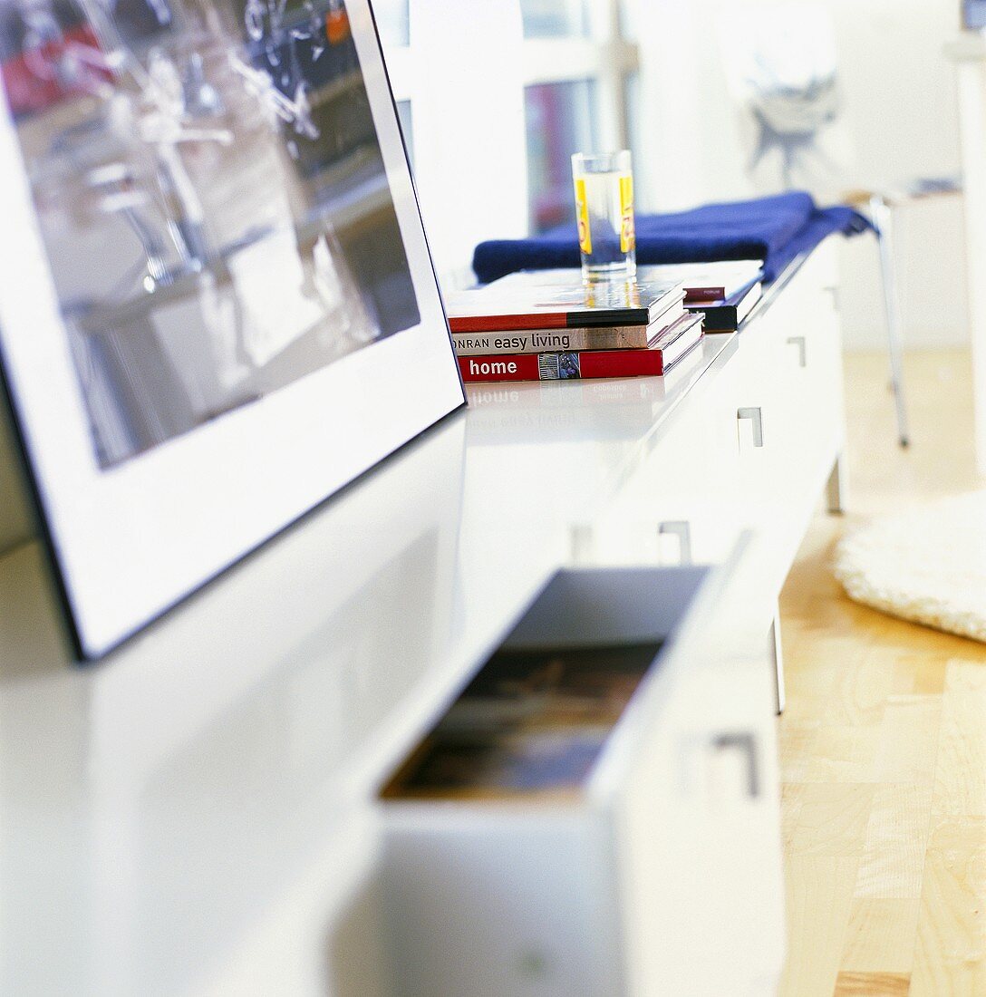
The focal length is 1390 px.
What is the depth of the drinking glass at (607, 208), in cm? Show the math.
Opposite edges: (601, 153), (610, 282)
Physical size ≈ 13.6 cm
Size in the image = √((610 − 601)² + (282 − 153)²) = 129 px
Distance = focal length × physical size ÷ size in the image = 1390 × 13.6 ÷ 129 = 146.5 cm
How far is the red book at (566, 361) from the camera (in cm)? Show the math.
Opposite edges: (462, 381), (702, 335)
Physical size ≈ 22.6 cm
Size in the image = √((702 − 462)² + (381 − 335)²) = 244 px
Distance = focal length × physical size ÷ size in the image = 1390 × 22.6 ÷ 244 = 128.7 cm
